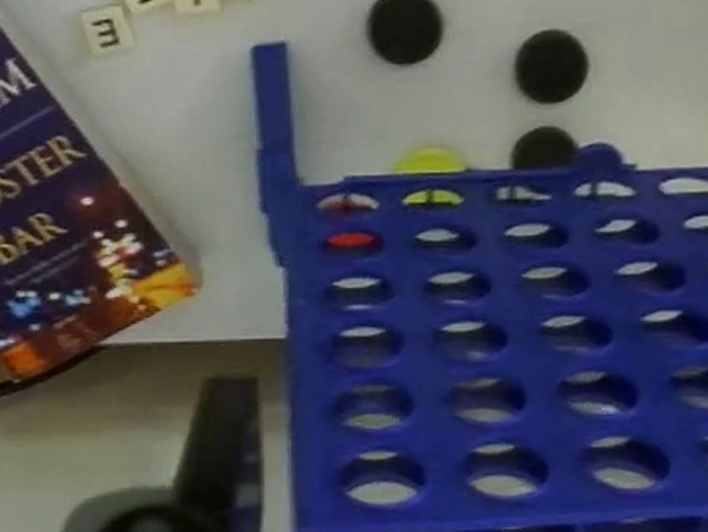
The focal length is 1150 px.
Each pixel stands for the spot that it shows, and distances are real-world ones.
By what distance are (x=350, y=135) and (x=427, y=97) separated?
0.04m

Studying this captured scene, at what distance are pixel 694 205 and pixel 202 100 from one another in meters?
0.21

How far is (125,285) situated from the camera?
51.7 cm

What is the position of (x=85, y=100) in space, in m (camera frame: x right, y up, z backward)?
(-0.116, 0.071, -0.497)

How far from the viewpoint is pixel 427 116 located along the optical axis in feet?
1.68

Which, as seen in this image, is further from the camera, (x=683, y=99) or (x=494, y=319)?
(x=683, y=99)

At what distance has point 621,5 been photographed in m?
0.49

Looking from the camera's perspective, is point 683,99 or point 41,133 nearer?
point 41,133

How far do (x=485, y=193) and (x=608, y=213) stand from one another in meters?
0.05

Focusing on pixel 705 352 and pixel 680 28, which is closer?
pixel 705 352

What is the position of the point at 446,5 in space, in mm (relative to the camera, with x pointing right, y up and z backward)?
(39, 110, -484)

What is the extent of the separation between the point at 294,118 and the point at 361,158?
36 mm

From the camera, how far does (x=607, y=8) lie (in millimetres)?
488

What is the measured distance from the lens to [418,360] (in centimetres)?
36.1

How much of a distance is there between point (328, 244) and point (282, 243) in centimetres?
1.8

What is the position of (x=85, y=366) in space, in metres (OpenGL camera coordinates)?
(-0.143, -0.054, -0.610)

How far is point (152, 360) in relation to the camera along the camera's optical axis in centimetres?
61.4

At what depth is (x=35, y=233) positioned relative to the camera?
1.634ft

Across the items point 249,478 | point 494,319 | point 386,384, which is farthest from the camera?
point 494,319

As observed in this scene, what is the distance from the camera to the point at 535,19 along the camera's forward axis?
19.27 inches

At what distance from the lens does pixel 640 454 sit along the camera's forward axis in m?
0.33

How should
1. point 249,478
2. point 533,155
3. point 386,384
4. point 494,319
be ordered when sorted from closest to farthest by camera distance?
point 249,478
point 386,384
point 494,319
point 533,155

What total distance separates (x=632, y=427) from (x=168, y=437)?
292 millimetres
